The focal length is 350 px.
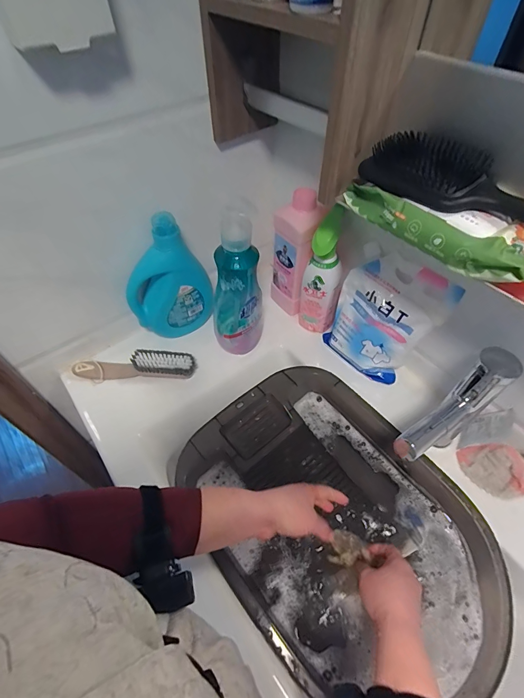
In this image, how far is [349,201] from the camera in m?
0.417

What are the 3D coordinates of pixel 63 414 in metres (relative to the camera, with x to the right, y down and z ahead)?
(-0.417, 0.137, 0.734)

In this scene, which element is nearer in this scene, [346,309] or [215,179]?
[346,309]

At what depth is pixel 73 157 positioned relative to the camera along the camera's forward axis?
479 millimetres

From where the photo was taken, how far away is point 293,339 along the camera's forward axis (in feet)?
2.299

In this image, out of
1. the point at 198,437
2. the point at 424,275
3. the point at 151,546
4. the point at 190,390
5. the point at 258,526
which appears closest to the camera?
the point at 151,546

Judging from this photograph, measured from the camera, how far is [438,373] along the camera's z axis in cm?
60.4

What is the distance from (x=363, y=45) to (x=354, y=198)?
0.139 meters

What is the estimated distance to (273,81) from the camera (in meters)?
0.562

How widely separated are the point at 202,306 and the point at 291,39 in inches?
17.35

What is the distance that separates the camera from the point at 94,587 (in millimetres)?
211

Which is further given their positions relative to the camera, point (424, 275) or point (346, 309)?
point (346, 309)

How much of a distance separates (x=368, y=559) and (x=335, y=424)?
210mm

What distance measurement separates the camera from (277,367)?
64.9 centimetres

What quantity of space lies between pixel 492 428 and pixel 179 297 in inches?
21.58

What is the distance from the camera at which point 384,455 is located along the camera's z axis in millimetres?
586

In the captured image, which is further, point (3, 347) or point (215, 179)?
point (215, 179)

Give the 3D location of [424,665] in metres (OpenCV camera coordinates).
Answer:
(0.151, 0.293, 0.324)

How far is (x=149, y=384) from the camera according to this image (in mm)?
648

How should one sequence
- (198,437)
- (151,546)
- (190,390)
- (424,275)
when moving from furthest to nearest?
1. (190,390)
2. (198,437)
3. (424,275)
4. (151,546)

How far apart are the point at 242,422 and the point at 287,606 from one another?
0.862 ft

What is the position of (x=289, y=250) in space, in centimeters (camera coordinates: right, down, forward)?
(5.0, -17.7, 63.1)

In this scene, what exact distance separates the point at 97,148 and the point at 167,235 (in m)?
0.144
